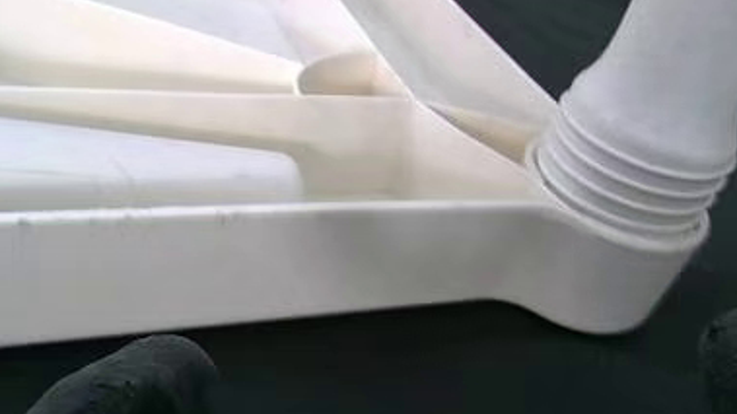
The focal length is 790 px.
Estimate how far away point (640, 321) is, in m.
0.241
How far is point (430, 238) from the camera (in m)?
0.203
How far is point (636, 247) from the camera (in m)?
0.209
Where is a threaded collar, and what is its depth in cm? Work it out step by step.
Location: (631, 166)
Edge pixels: (532, 151), (706, 214)
Apparent span = sqrt((706 - 532)^2 + (214 - 151)^2) = 185 px
True span ≈ 5.0 cm
Distance from the camera = focal length * true span / apparent span = 790 * 5.0 / 185 = 21.4 cm
